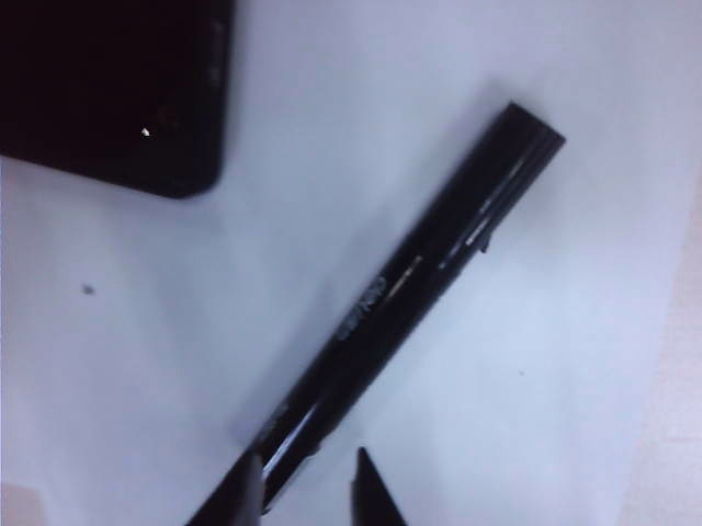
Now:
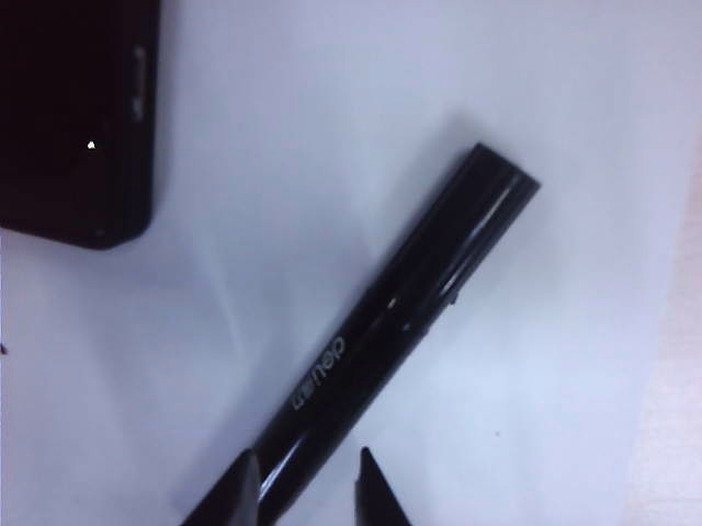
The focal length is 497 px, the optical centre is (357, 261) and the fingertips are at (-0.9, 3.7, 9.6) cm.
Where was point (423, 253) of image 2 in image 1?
[458, 201]
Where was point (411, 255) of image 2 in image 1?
[447, 203]
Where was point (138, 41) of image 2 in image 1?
[217, 17]
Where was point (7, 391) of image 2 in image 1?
[88, 326]
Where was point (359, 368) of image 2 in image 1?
[397, 305]
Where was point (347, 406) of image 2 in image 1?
[386, 338]
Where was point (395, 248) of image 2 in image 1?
[433, 199]
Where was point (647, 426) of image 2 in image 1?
[660, 368]
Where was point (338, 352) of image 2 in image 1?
[380, 289]
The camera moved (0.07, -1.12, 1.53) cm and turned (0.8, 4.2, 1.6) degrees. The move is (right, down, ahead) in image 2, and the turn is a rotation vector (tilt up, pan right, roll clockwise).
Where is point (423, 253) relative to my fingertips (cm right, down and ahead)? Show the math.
Match in image 1: (458, 201)
Lens distortion: small
With the camera's turn undone = (458, 201) rotated by (-0.8, -4.2, -1.6) degrees = (419, 206)
Disparity in y = 206 − 253 = -47 px
Pixels from centre = 206 − 261 = -55 px
Depth = (focal length × move down − pixels from centre × move ahead) ÷ disparity = (497 × (-1.12) − (-55) × 1.53) ÷ (-47) = (-556.64 − (-84.15)) ÷ (-47) = -472.49 ÷ (-47) = 10.1 cm
Right of the camera = (x − centre x) × depth ÷ focal length = (423 − 357) × 10.1 ÷ 497 = 1.3 cm
Down from the camera = (y − centre y) × depth ÷ focal length = (253 − 261) × 10.1 ÷ 497 = -0.2 cm
Offset = (right, down, depth) − fingertips = (1.3, -0.2, 10.1) − (-0.9, 3.7, 9.6) = (2.2, -3.9, 0.5) cm
If I closed now, would that point be between the fingertips? no
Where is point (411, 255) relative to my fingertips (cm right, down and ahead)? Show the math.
Match in image 1: (447, 203)
Lens distortion: small
With the camera's turn undone = (447, 203) rotated by (-0.8, -4.2, -1.6) degrees = (408, 209)
Disparity in y = 209 − 255 = -46 px
Pixels from centre = 209 − 261 = -52 px
Depth = (focal length × move down − pixels from centre × move ahead) ÷ disparity = (497 × (-1.12) − (-52) × 1.53) ÷ (-46) = (-556.64 − (-79.56)) ÷ (-46) = -477.08 ÷ (-46) = 10.4 cm
Right of the camera = (x − centre x) × depth ÷ focal length = (411 − 357) × 10.4 ÷ 497 = 1.1 cm
Down from the camera = (y − centre y) × depth ÷ focal length = (255 − 261) × 10.4 ÷ 497 = -0.1 cm
Offset = (right, down, depth) − fingertips = (1.1, -0.1, 10.4) − (-0.9, 3.7, 9.6) = (2.0, -3.8, 0.8) cm
If I closed now, would that point be between the fingertips? no
